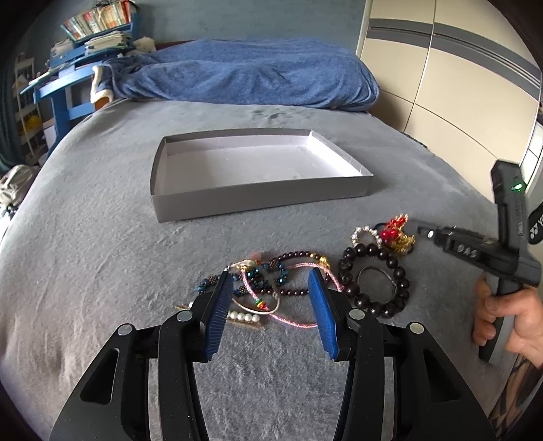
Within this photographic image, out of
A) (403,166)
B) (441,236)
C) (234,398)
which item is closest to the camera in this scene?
(234,398)

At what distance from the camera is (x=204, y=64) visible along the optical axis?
692 mm

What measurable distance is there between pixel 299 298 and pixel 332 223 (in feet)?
0.355

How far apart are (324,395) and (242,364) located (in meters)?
0.062

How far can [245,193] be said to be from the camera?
0.213 meters

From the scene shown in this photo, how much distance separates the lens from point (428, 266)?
0.676ft

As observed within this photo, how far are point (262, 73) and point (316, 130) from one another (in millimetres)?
484

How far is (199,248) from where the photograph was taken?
0.189m

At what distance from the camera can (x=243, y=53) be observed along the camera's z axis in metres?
0.782

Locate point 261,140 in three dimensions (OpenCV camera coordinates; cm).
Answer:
(-1.8, -15.7, 37.2)

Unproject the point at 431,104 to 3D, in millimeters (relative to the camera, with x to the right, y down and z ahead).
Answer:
(1085, -813, 925)

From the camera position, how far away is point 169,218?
19.8 cm

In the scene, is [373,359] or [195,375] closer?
[373,359]

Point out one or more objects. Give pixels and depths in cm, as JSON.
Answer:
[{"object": "shallow grey box", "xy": [258, 200], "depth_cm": 22.7}, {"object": "bed", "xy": [102, 237], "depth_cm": 17.2}]

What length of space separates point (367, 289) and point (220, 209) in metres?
0.169

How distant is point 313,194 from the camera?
25.3 centimetres

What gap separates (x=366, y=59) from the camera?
134.9 cm

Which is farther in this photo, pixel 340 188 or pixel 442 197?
pixel 442 197
